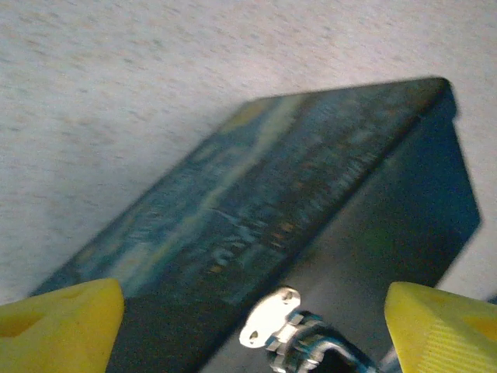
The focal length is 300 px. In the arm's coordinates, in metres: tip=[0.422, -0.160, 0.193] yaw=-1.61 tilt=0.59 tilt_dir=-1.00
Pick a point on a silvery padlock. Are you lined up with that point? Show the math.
Silvery padlock: at (311, 351)
Going straight down, the gripper lands at: (185, 233)
Offset right in the image ≈ 0.024 m
Offset up in the image ≈ -0.028 m
Image right, in the arm's axes = (cos(yaw), sin(yaw)) = (cos(-1.61), sin(-1.61)) = (-0.039, -0.999)
Image up, in the arm's axes = (-sin(yaw), cos(yaw)) = (0.999, -0.039)
Move = offset right × image right + offset up × image up = 0.024 × (-0.039, -0.999) + (-0.028) × (0.999, -0.039) = (-0.029, -0.023) m
Target = tip + move = (0.422, -0.160) + (-0.029, -0.023) = (0.393, -0.183) m
Distance to move = √((-0.029)² + (-0.023)²) = 0.037 m
Lined up (within 0.02 m)? 0.037 ≥ 0.02, so no
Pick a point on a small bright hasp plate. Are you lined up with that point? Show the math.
Small bright hasp plate: at (269, 315)
Going straight down, the gripper lands at: (185, 233)
Offset right in the image ≈ 0.012 m
Offset up in the image ≈ -0.016 m
Image right, in the arm's axes = (cos(yaw), sin(yaw)) = (cos(-1.61), sin(-1.61)) = (-0.039, -0.999)
Image up, in the arm's axes = (-sin(yaw), cos(yaw)) = (0.999, -0.039)
Move = offset right × image right + offset up × image up = 0.012 × (-0.039, -0.999) + (-0.016) × (0.999, -0.039) = (-0.016, -0.011) m
Target = tip + move = (0.422, -0.160) + (-0.016, -0.011) = (0.406, -0.171) m
Distance to move = √((-0.016)² + (-0.011)²) = 0.019 m
Lined up (within 0.02 m)? 0.019 < 0.02, so yes
